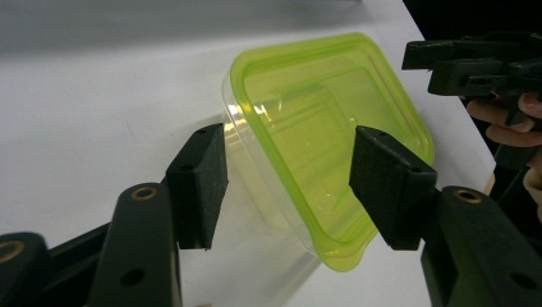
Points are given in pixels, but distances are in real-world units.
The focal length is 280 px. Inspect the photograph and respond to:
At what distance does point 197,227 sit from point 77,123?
0.306ft

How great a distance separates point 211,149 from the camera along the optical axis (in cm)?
9.0

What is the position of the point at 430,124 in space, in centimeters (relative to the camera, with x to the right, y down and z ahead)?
(19.5, -3.6, 33.9)

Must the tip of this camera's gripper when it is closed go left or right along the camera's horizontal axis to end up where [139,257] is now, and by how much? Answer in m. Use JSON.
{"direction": "left", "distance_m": 0.030}

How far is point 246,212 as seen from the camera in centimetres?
16.1

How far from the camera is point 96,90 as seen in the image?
0.138 meters

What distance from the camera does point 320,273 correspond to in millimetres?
176

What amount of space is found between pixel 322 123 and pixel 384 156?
0.454 feet

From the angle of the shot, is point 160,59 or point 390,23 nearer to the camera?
point 160,59

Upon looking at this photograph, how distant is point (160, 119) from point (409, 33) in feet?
1.305

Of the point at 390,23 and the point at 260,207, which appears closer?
the point at 260,207

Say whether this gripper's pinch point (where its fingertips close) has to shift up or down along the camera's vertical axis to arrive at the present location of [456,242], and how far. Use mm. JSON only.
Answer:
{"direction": "down", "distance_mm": 24}

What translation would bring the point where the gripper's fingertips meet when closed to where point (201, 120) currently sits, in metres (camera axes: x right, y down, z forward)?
(-0.046, -0.015, 0.057)

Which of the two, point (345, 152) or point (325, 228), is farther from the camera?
point (345, 152)

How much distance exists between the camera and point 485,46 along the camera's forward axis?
229mm

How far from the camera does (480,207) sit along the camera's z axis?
0.067 m

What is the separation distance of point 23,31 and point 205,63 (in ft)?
0.293

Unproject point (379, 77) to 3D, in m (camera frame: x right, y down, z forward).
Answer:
(0.082, -0.058, 0.211)

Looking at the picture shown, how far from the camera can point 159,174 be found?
0.462 ft

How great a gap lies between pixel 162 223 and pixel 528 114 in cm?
27.0

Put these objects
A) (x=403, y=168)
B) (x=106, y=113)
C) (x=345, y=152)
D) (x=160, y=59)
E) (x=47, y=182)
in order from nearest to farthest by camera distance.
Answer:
1. (x=403, y=168)
2. (x=47, y=182)
3. (x=106, y=113)
4. (x=160, y=59)
5. (x=345, y=152)

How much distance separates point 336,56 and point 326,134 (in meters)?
0.060

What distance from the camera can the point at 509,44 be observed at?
223mm

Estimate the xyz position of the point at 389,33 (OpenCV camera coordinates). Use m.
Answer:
(0.155, -0.157, 0.362)

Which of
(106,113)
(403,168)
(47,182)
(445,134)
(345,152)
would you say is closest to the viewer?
(403,168)

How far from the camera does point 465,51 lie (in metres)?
0.235

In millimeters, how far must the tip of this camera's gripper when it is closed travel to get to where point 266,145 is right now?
16
